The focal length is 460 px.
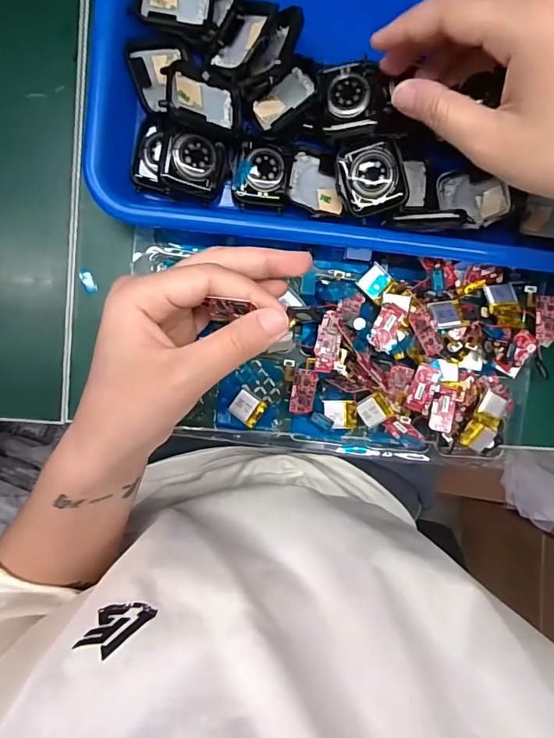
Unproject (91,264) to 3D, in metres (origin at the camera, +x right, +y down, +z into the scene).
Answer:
(-0.118, -0.066, 0.292)

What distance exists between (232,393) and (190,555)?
10.0 cm

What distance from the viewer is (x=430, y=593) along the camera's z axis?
0.842 ft

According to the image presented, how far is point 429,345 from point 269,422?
11.3 cm

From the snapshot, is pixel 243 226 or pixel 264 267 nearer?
pixel 264 267

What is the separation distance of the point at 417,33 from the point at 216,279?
15.0 centimetres

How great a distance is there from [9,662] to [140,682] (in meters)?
0.073

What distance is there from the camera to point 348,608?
0.239 meters

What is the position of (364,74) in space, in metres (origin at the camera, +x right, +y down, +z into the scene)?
(0.048, -0.161, 0.251)

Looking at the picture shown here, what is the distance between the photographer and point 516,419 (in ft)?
1.007

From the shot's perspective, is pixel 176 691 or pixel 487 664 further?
pixel 487 664

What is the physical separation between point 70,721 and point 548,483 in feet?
2.544

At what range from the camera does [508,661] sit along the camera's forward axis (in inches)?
8.87

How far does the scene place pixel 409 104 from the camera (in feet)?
0.769

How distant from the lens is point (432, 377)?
0.286 m

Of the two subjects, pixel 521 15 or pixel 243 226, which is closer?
pixel 521 15

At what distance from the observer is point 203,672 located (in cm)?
20.7

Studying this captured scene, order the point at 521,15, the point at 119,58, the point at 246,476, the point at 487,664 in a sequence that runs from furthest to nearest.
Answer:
the point at 246,476
the point at 119,58
the point at 487,664
the point at 521,15

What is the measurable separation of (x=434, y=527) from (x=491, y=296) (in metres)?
0.352

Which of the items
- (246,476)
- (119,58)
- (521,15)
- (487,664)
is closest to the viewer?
(521,15)

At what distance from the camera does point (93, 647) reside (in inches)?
8.18

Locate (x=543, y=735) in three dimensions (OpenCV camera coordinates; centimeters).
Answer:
(11.1, 15.2, 19.1)

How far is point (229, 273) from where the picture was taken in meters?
0.210
